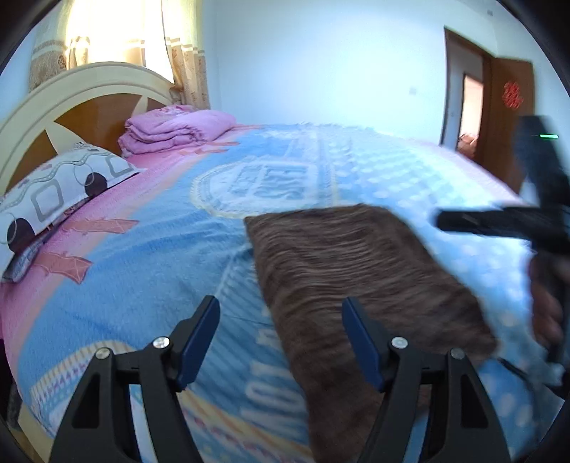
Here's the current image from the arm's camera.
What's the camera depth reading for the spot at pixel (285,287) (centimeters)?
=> 18 centimeters.
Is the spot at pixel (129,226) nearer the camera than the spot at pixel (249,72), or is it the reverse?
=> The spot at pixel (129,226).
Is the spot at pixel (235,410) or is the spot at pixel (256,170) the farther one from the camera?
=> The spot at pixel (256,170).
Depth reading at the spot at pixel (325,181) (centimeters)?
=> 45 centimeters.
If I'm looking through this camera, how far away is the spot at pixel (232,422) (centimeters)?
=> 12 centimeters.
